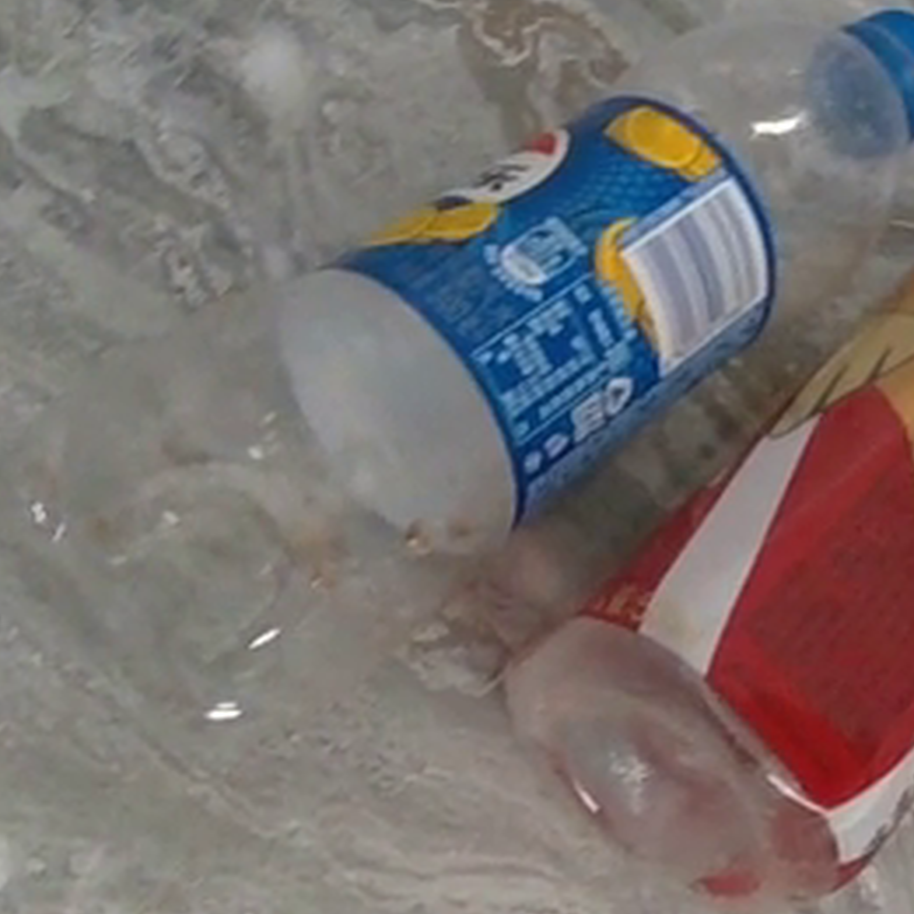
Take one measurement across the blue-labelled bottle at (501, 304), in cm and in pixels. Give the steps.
Actual size: about 5.3 cm
Endpoints: (440, 196), (591, 465)
Size in the image = sqrt((591 - 440)^2 + (465 - 196)^2) = 308 px
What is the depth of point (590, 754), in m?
0.255
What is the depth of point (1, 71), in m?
0.262
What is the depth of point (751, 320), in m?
0.268
